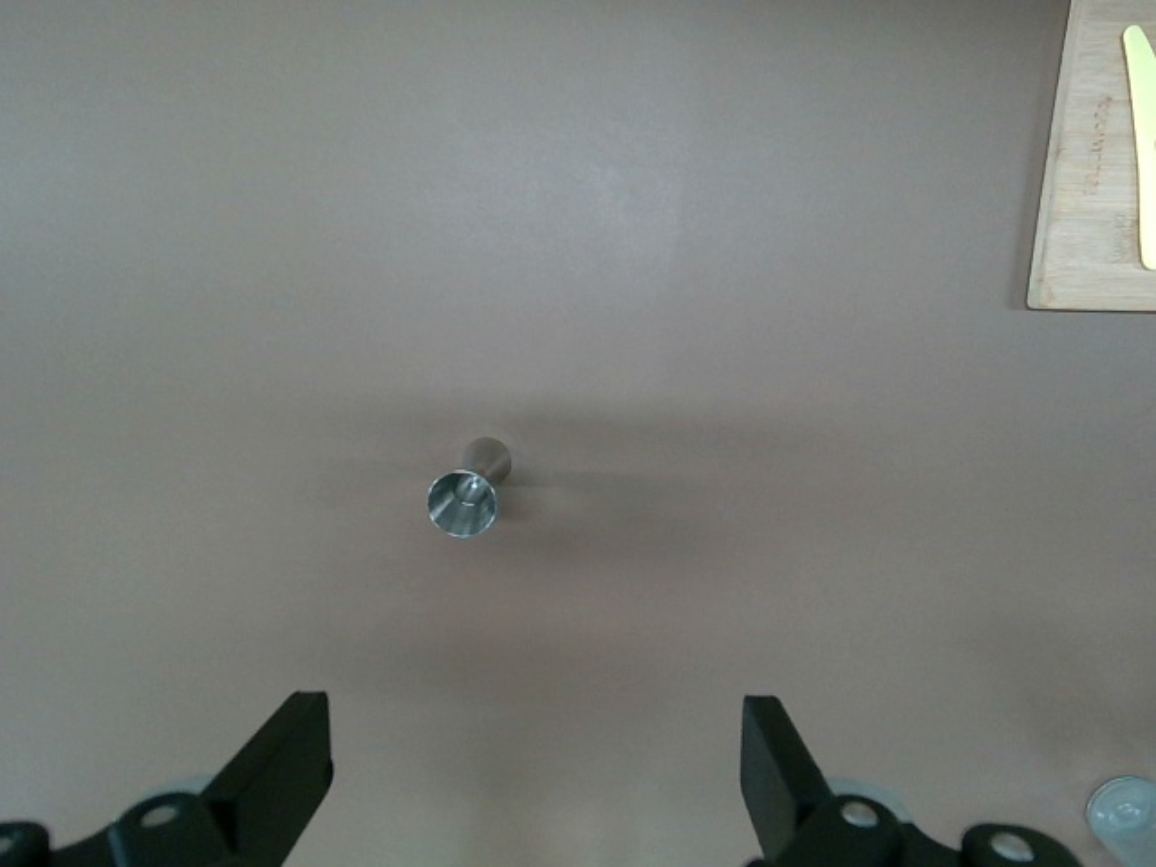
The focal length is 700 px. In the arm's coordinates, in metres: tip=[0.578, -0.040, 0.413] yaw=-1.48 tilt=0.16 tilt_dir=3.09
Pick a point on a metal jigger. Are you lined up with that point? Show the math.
Metal jigger: at (463, 497)
Going straight down, the gripper lands at: (582, 390)
Error right in the picture ~ -0.081 m
Error up in the picture ~ -0.055 m
Picture right, in the arm's axes = (cos(yaw), sin(yaw)) = (cos(-1.48), sin(-1.48)) = (0.091, -0.996)
Picture up, in the arm's axes = (-sin(yaw), cos(yaw)) = (0.996, 0.091)
Move = error right * picture right + error up * picture up = -0.081 * (0.091, -0.996) + (-0.055) * (0.996, 0.091) = (-0.062, 0.076) m
New position = tip + move = (0.578, -0.040) + (-0.062, 0.076) = (0.516, 0.036) m
Distance to move = sqrt((-0.062)**2 + 0.076**2) = 0.098 m
Lined up (within 0.02 m)? 0.098 >= 0.02, so no
